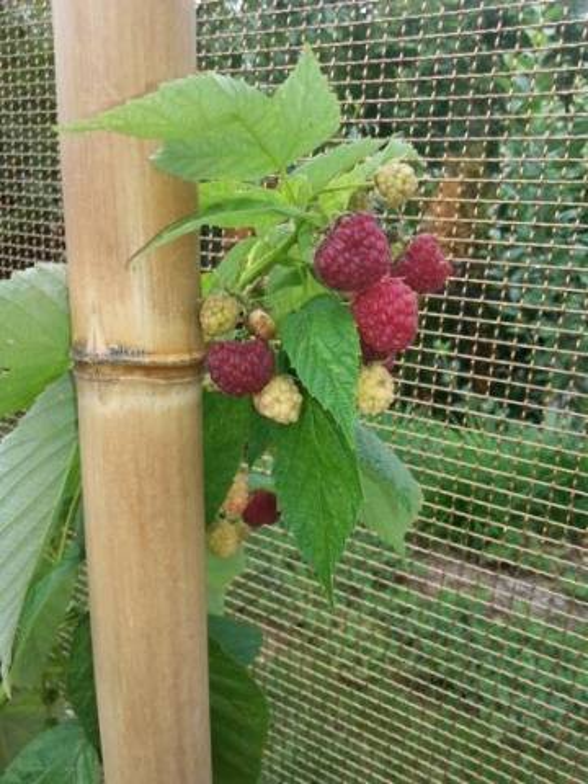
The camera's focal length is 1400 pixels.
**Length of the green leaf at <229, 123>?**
70 mm

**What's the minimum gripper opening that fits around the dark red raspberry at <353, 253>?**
21 mm

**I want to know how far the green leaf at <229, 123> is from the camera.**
358 mm

